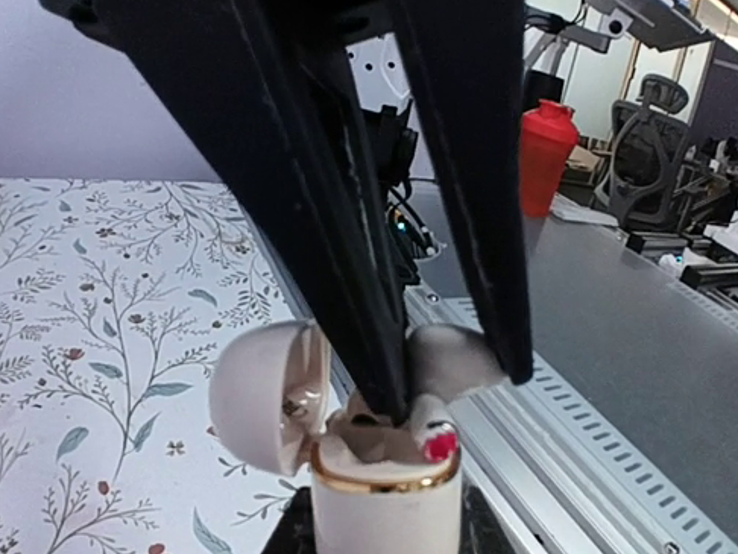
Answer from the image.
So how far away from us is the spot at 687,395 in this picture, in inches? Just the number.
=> 14.7
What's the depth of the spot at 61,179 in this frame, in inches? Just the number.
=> 22.0
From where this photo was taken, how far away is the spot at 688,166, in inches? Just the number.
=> 102.1
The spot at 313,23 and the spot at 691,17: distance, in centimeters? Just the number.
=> 66.5
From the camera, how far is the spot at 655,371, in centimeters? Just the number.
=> 40.1
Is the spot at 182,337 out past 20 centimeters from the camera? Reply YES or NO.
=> YES
